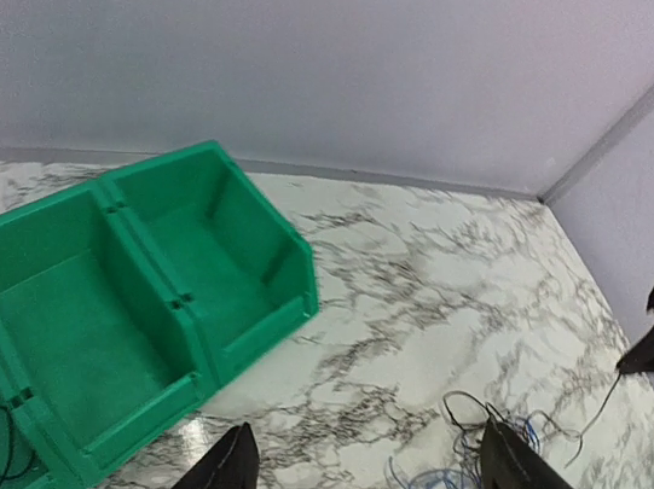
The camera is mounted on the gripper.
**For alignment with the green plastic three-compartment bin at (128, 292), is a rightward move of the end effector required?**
no

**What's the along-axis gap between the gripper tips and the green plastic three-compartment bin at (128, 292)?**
168 millimetres in the pointing direction.

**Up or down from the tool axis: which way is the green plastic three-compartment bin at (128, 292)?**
It's down.

